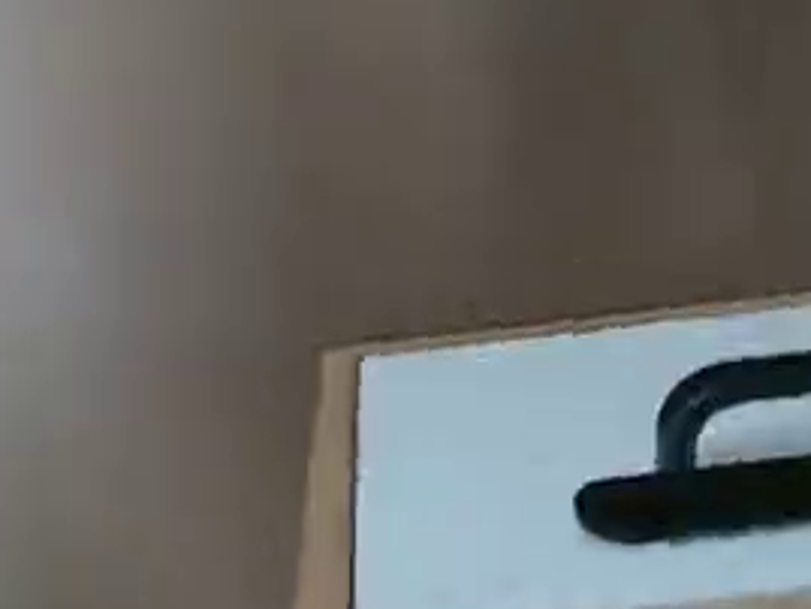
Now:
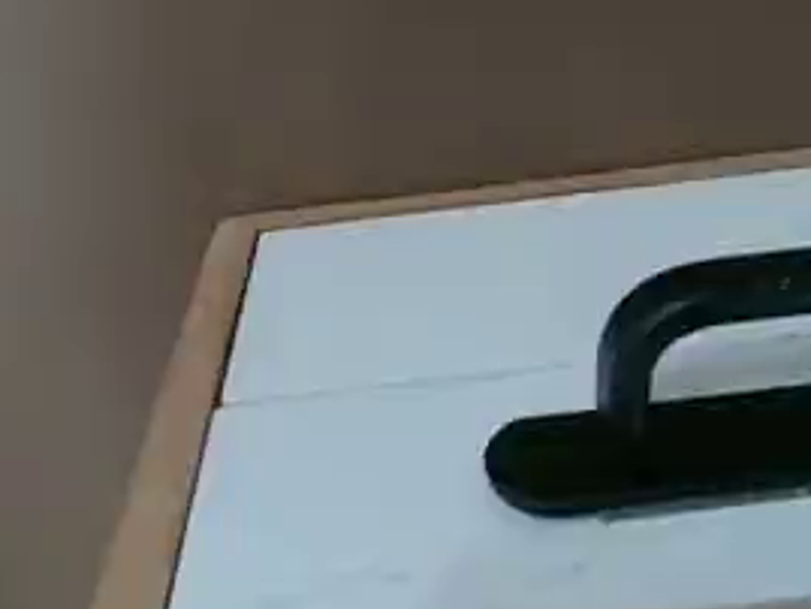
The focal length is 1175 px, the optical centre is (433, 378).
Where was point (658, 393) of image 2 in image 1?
[705, 459]
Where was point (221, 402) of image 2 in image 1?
[357, 475]
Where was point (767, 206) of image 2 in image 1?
[780, 332]
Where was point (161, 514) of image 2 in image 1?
[338, 540]
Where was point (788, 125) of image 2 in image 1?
[795, 270]
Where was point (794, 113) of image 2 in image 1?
[800, 261]
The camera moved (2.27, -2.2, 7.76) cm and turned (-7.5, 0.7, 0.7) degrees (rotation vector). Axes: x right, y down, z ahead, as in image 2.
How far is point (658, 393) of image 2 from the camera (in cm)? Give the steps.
Match in image 1: (705, 459)
Lens distortion: small
With the camera's turn undone = (705, 459) rotated by (7.5, -0.7, -0.7) degrees = (690, 302)
Shift in y = 302 - 393 = -91 px
Pixels from centre = 302 - 378 = -76 px
Depth = (focal length * move down - pixels from centre * move ahead) / shift = (1175 * (-2.2) - (-76) * 7.76) / (-91) = (-2585 - (-589.76)) / (-91) = -1995.24 / (-91) = 21.9 cm
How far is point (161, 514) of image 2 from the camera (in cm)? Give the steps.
Match in image 1: (338, 540)
Lens distortion: small
With the camera's turn undone = (338, 540) rotated by (7.5, -0.7, -0.7) degrees = (326, 386)
Shift in x = 326 - 161 = 165 px
Pixels from centre = 326 - 433 = -107 px
Depth = (focal length * move right - pixels from centre * move ahead) / shift = (1175 * 2.27 - (-107) * 7.76) / 165 = (2667.25 - (-830.32)) / 165 = 3497.57 / 165 = 21.2 cm
